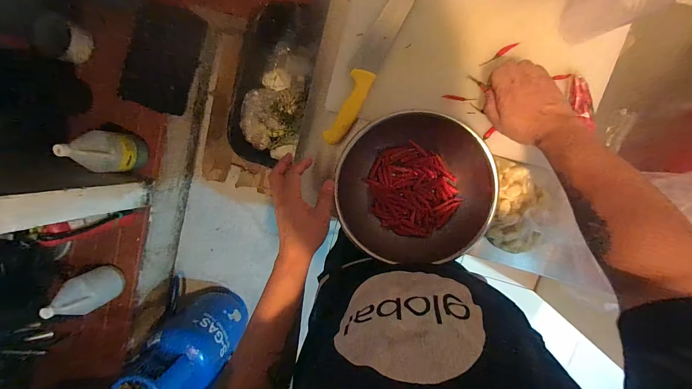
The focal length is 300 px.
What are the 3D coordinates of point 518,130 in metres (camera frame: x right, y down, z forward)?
(0.251, -0.092, 0.429)

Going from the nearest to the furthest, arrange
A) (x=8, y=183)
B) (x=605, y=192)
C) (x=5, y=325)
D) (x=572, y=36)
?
(x=605, y=192), (x=572, y=36), (x=8, y=183), (x=5, y=325)

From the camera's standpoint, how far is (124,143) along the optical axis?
1.092 metres

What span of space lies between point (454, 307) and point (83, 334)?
172.5 centimetres

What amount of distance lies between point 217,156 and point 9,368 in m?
1.144

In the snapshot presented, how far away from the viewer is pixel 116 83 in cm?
106.9

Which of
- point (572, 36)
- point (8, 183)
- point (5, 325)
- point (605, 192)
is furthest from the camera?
point (5, 325)

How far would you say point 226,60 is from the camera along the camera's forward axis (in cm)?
131.7

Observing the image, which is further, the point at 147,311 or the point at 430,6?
the point at 147,311

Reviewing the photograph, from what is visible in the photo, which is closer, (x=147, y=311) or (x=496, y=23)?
(x=496, y=23)

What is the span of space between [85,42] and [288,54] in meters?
0.800

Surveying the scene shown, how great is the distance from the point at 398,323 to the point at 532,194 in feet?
1.125

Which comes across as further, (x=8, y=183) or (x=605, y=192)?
(x=8, y=183)

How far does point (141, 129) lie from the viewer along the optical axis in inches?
44.85

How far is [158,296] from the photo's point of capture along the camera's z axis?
1411 mm

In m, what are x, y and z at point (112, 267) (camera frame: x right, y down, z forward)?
(-0.925, 0.290, 1.171)

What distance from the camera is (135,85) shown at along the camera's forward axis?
1.118 meters

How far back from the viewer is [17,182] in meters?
0.771

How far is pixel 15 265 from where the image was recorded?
92.4cm

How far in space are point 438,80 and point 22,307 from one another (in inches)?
65.25

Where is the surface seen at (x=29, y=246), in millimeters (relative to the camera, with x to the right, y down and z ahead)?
(-977, 160, 914)

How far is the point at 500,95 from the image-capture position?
43.9 centimetres

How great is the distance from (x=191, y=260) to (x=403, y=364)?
1440 millimetres
